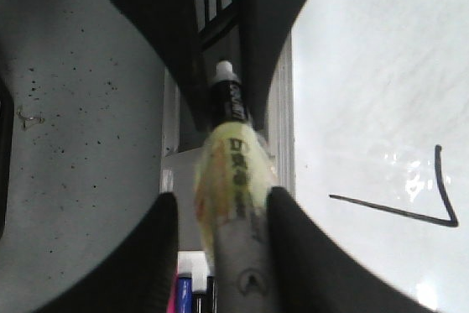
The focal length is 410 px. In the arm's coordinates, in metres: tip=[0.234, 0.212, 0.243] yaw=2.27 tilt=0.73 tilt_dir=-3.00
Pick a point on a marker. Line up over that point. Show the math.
Marker: at (184, 294)
Going straight down, the gripper lands at: (224, 221)
Offset right in the image ≈ 0.093 m (measured in the arm's xy plane; from this camera angle, the point appears left of the landing spot)
Offset up in the image ≈ -0.073 m
Image right, in the arm's axes = (cos(yaw), sin(yaw)) = (cos(2.27), sin(2.27)) = (-0.644, 0.765)
Image up, in the arm's axes = (-sin(yaw), cos(yaw)) = (-0.765, -0.644)
Move = offset right * image right + offset up * image up = 0.093 * (-0.644, 0.765) + (-0.073) * (-0.765, -0.644) = (-0.004, 0.118) m
Target = tip + move = (0.234, 0.212) + (-0.004, 0.118) = (0.230, 0.330) m
Length of the move = sqrt((-0.004)^2 + 0.118^2) = 0.118 m
Lined up already (within 0.02 m)? 0.118 >= 0.02, so no
